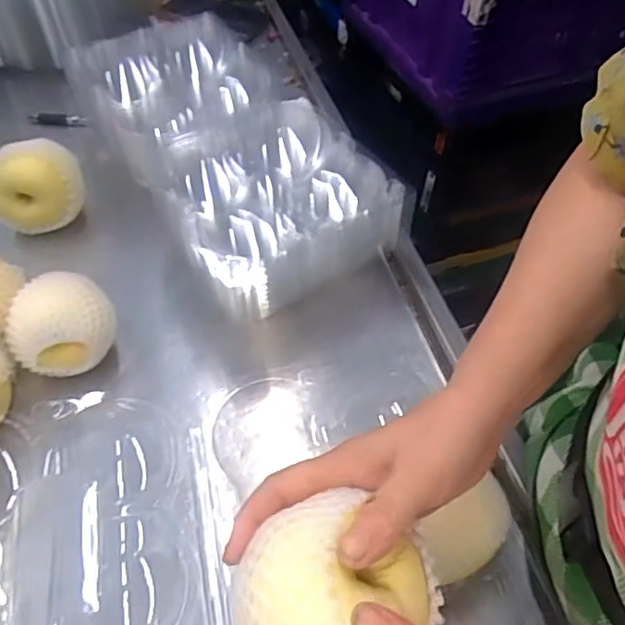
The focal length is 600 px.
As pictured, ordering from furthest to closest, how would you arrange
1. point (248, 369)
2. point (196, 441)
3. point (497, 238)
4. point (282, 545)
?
point (497, 238)
point (248, 369)
point (196, 441)
point (282, 545)

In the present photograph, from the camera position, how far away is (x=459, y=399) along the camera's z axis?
12.47 inches

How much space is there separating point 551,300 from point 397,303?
268mm

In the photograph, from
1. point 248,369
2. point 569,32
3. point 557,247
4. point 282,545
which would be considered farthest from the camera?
point 569,32

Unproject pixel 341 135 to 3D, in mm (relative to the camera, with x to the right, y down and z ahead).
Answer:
(29, -177, 588)

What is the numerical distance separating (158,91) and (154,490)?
0.454 m

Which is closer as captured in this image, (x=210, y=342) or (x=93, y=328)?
(x=93, y=328)

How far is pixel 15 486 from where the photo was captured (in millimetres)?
447

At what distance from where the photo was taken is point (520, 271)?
0.356m

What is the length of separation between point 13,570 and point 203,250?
0.933 ft

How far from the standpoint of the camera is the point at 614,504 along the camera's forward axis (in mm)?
292

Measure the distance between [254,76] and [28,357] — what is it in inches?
14.97

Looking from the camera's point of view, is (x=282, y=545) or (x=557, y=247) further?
(x=557, y=247)

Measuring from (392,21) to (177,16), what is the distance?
1.091 feet

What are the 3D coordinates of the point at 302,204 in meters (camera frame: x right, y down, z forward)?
(-0.010, -0.105, 0.576)

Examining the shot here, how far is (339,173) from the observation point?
0.589 m

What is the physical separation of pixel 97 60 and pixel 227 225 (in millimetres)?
274

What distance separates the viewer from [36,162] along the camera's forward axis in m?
0.586

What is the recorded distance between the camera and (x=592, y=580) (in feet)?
1.142

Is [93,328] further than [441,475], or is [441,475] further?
[93,328]

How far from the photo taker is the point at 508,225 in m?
1.088

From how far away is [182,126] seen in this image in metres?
0.659

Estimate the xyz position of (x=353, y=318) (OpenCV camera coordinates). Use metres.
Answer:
(0.041, 0.005, 0.591)
